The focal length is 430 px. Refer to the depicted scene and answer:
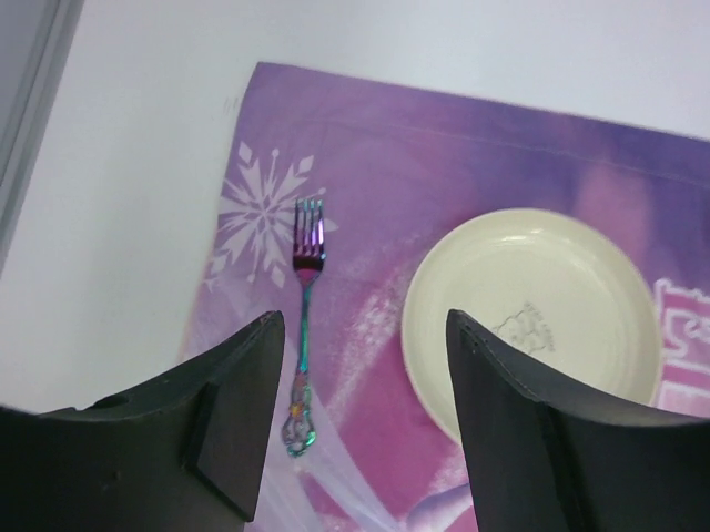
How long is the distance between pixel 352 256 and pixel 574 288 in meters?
0.19

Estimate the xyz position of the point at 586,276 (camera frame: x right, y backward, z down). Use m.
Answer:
(0.188, -0.359, 0.008)

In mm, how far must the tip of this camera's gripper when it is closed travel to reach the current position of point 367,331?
204

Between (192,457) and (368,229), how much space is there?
0.997 feet

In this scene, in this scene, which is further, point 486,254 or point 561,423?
point 486,254

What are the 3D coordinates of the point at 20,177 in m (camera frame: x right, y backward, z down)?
(-0.304, -0.382, -0.079)

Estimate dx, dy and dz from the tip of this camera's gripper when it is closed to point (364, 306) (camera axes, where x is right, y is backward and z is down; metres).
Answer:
(0.002, -0.205, 0.013)

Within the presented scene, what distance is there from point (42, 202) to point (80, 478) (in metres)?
0.41

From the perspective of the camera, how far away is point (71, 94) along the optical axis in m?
0.40

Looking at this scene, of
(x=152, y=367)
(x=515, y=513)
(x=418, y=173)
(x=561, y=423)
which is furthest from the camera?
(x=418, y=173)

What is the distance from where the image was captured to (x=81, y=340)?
349 millimetres

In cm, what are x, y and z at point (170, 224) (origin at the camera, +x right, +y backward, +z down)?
(-16.3, -37.0, -3.6)

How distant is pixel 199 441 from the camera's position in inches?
3.02

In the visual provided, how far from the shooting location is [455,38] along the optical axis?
41.3 centimetres

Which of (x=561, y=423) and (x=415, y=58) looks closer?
(x=561, y=423)

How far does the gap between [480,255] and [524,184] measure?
7.7 cm

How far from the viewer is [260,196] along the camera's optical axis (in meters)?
0.38

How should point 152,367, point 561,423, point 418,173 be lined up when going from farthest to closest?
1. point 418,173
2. point 152,367
3. point 561,423

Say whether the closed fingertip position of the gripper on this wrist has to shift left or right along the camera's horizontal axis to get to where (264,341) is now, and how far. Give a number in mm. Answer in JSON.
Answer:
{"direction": "left", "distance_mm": 28}

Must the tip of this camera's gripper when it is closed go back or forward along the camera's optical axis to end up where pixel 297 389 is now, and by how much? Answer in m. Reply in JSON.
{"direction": "forward", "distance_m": 0.191}

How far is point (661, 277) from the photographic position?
36.1 centimetres

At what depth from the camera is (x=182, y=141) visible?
388 millimetres

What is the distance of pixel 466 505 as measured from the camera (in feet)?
1.06

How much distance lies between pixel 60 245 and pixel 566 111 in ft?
1.52

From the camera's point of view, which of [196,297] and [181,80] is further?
[181,80]

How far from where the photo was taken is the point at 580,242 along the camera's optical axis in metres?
0.36

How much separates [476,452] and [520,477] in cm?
3.3
